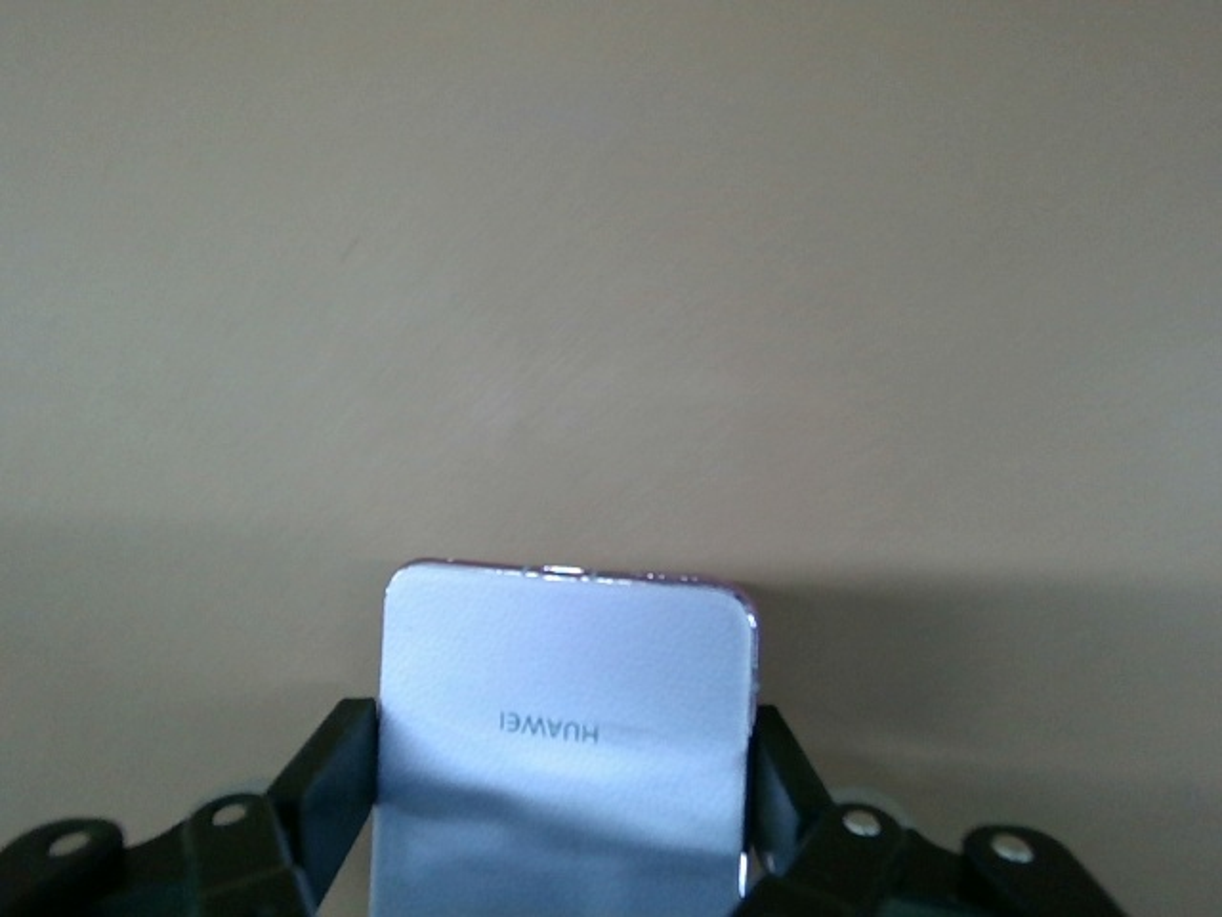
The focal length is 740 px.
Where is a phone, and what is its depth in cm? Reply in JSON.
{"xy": [566, 705], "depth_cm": 13.5}
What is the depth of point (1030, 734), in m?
0.154
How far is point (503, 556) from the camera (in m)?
0.169
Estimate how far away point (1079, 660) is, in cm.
15.4
